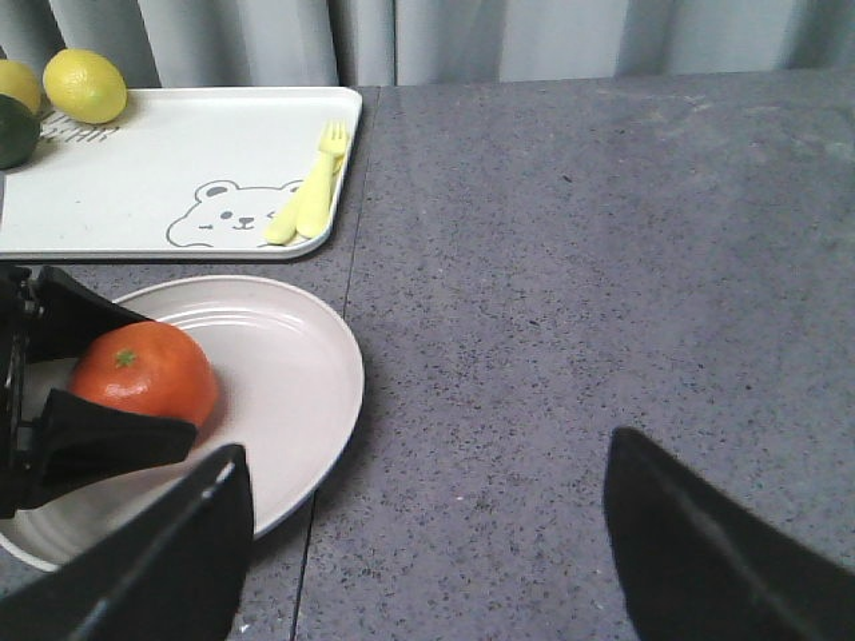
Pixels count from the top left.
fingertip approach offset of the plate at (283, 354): 10.4 inches
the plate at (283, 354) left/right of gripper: left
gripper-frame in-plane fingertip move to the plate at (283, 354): 3.5 inches left; 3.8 inches down
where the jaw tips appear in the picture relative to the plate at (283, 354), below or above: below
